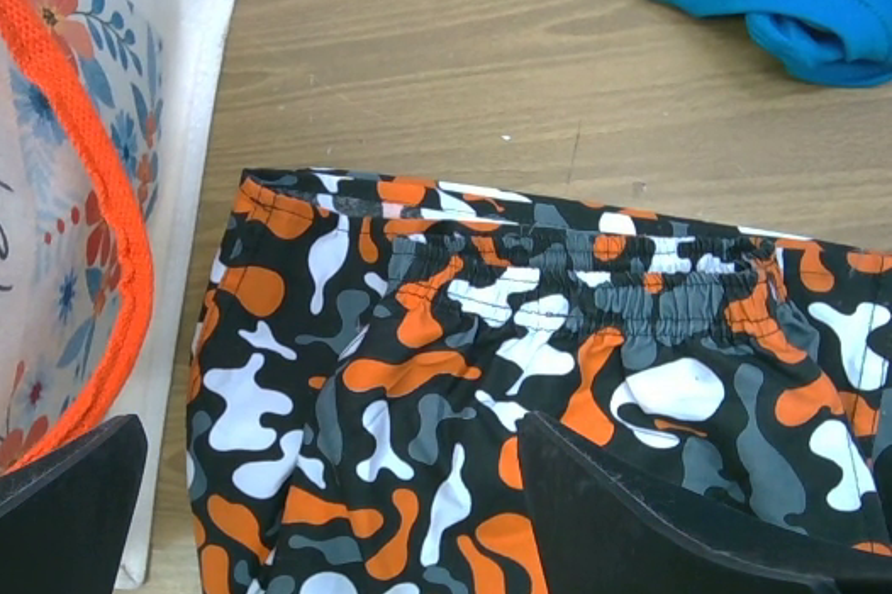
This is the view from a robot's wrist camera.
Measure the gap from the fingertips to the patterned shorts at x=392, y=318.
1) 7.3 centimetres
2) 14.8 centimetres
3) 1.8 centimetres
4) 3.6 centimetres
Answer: 2
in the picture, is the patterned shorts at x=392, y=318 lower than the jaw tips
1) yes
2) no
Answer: 2
